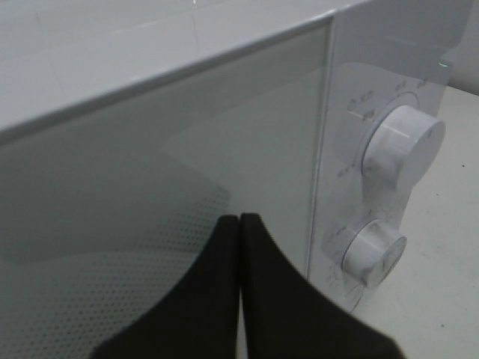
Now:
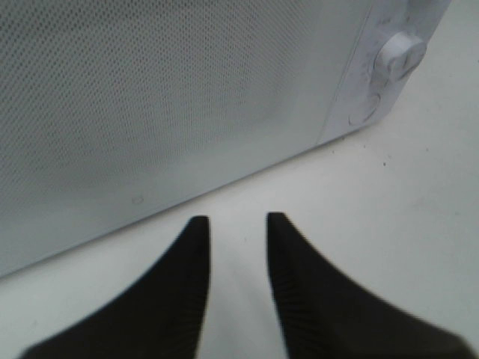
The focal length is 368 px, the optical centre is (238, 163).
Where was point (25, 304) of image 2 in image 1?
out of view
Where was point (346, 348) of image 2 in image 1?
on the gripper
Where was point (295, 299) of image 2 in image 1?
on the gripper
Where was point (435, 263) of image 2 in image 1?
out of view
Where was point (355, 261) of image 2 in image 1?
out of view
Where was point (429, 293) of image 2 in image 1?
out of view
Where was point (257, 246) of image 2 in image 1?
out of view
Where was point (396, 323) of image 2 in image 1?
on the gripper
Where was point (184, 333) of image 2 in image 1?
on the gripper
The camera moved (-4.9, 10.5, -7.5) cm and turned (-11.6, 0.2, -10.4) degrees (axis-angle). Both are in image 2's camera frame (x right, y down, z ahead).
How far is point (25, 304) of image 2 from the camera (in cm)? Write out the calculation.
Match in image 1: out of view, so can't triangulate
Estimated depth ≈ 25.4 cm
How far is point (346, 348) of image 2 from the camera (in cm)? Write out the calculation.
Match in image 1: it moves with the camera, so can't triangulate
Estimated depth ≈ 5.4 cm
